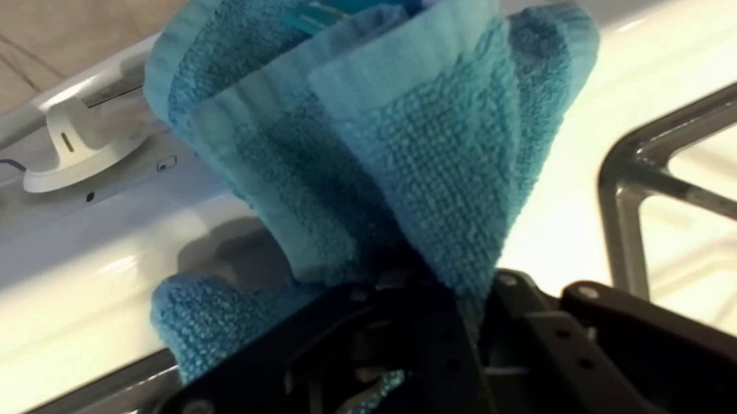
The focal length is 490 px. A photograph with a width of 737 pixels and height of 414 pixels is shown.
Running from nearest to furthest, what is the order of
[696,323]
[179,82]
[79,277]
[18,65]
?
[696,323], [179,82], [79,277], [18,65]

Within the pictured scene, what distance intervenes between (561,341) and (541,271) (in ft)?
0.416

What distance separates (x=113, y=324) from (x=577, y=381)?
0.503 feet

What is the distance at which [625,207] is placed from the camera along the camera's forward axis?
0.210 meters

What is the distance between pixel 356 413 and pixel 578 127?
13.9cm

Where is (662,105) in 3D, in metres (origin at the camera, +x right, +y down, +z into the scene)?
(0.118, -0.041, 0.202)

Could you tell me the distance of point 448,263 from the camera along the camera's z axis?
12.4 centimetres

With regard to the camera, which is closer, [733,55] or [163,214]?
[163,214]

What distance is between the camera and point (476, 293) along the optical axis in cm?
12.6

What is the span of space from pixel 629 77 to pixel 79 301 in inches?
8.50

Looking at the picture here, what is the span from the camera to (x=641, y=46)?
186mm

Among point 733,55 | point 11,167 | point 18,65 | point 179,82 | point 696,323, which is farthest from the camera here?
point 18,65

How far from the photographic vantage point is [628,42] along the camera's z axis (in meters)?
0.184

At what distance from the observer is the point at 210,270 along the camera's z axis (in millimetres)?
173

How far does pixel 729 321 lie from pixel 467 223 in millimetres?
275

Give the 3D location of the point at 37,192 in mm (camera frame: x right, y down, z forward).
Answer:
(-148, -7, 215)

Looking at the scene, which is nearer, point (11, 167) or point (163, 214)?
point (163, 214)

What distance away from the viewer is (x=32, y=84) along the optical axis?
3.108 feet

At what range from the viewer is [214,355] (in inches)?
4.89

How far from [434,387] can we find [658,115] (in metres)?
0.175

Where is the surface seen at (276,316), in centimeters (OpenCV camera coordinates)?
(-2.5, 3.0, 13.3)

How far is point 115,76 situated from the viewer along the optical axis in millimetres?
279
